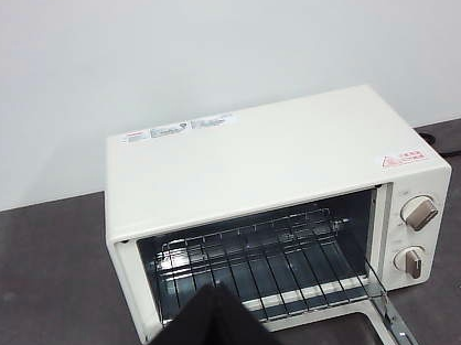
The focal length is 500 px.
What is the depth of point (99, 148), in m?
0.87
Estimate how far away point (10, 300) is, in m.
0.73
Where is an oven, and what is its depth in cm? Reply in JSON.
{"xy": [311, 243], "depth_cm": 68.1}
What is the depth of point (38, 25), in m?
0.73
